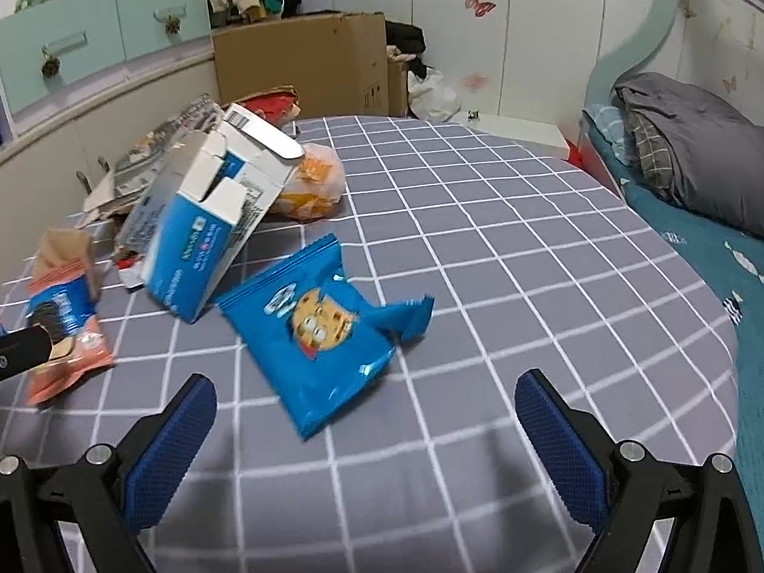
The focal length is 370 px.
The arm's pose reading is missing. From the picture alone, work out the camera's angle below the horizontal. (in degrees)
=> about 43 degrees
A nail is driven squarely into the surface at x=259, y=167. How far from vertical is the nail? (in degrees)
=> about 51 degrees
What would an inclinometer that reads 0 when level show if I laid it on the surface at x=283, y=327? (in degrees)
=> about 33 degrees
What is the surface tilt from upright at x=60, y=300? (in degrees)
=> about 57 degrees
